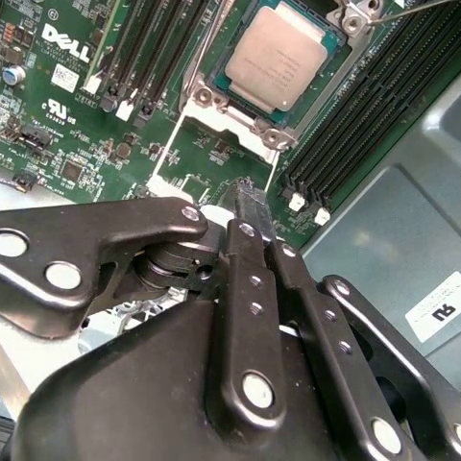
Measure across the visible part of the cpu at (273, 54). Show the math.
Real size ≈ 4.4 cm
Edge pixels: (242, 35), (312, 80)
Size in the image = √((312 − 242)² + (80 − 35)²) = 83 px
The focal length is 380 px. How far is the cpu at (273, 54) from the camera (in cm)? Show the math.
Distance from the camera = focal length × real size / size in the image = 380 × 4.4 / 83 = 20.1 cm
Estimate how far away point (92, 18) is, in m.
0.196
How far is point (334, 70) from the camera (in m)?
0.207
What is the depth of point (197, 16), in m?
0.192
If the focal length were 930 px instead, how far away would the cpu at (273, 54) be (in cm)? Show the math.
Distance from the camera = focal length × real size / size in the image = 930 × 4.4 / 83 = 49.3 cm
